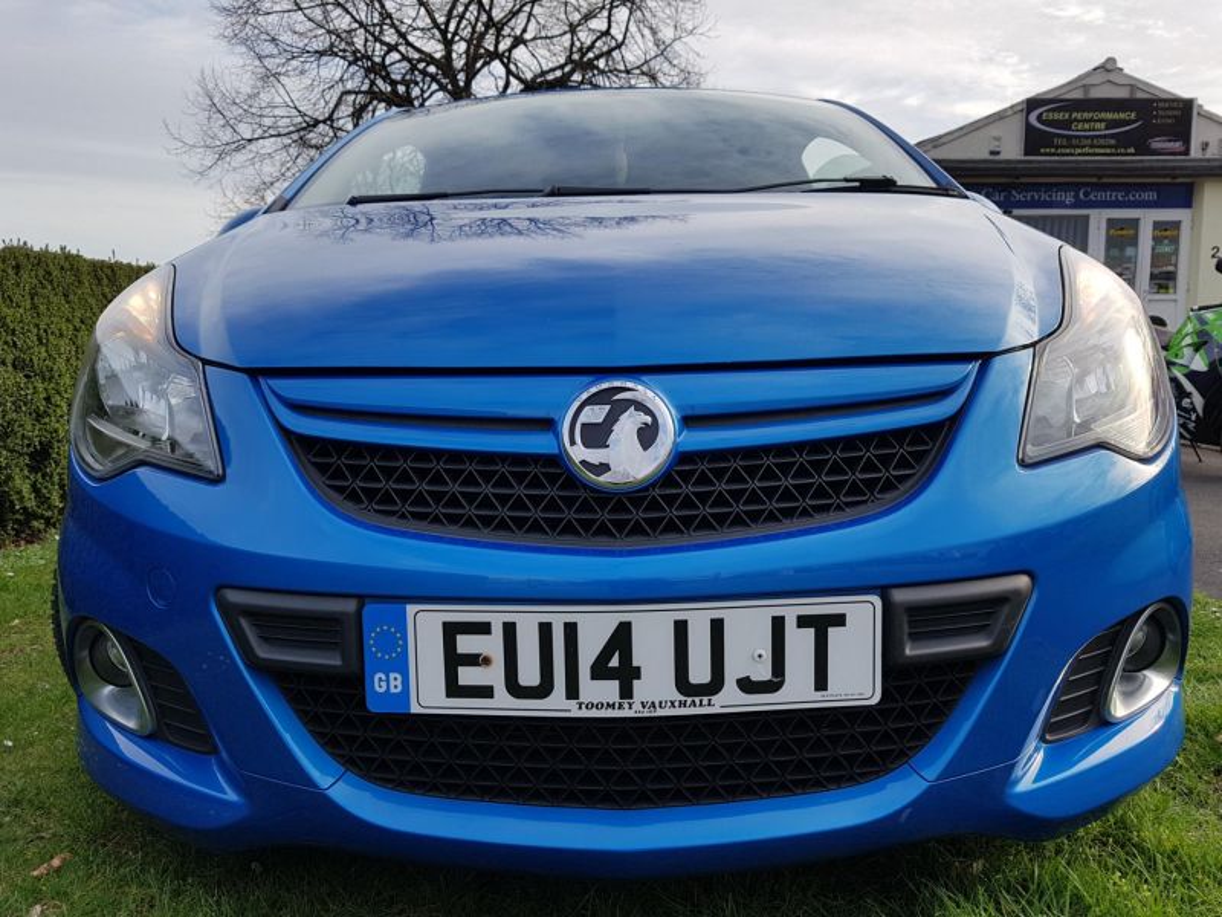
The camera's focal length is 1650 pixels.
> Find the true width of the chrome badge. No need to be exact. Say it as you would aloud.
thirteen centimetres
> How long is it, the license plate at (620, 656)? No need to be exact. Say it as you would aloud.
fifty-six centimetres
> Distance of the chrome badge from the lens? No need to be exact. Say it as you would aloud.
one hundred eighty-three centimetres
